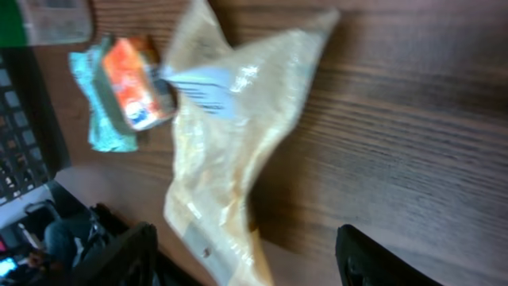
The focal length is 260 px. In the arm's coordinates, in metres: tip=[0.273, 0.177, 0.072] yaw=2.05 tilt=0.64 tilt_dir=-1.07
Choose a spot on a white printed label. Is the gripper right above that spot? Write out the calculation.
White printed label: at (203, 83)
Spot straight below the gripper: (334, 152)
Offset right in the picture: about -0.080 m
Offset up in the picture: about 0.036 m
Picture right, in the arm's axes = (cos(yaw), sin(yaw)) = (cos(2.05), sin(2.05)) = (-0.461, 0.887)
Picture up, in the arm's axes = (-sin(yaw), cos(yaw)) = (-0.887, -0.461)
Move = offset right * picture right + offset up * picture up = -0.080 * (-0.461, 0.887) + 0.036 * (-0.887, -0.461) = (0.005, -0.088) m
Target = tip + move = (0.273, 0.177) + (0.005, -0.088) = (0.278, 0.089) m
Distance to move = sqrt(0.005^2 + (-0.088)^2) = 0.088 m
Lined up (within 0.02 m)? 0.088 >= 0.02, so no
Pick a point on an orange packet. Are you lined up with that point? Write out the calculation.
Orange packet: at (129, 62)
Spot straight below the gripper: (334, 152)
Offset right in the picture: about -0.174 m
Offset up in the picture: about 0.040 m
Picture right, in the arm's axes = (cos(yaw), sin(yaw)) = (cos(2.05), sin(2.05)) = (-0.461, 0.887)
Picture up, in the arm's axes = (-sin(yaw), cos(yaw)) = (-0.887, -0.461)
Move = offset right * picture right + offset up * picture up = -0.174 * (-0.461, 0.887) + 0.040 * (-0.887, -0.461) = (0.045, -0.173) m
Target = tip + move = (0.273, 0.177) + (0.045, -0.173) = (0.318, 0.004) m
Distance to move = sqrt(0.045^2 + (-0.173)^2) = 0.179 m
Lined up (within 0.02 m)? 0.179 >= 0.02, so no
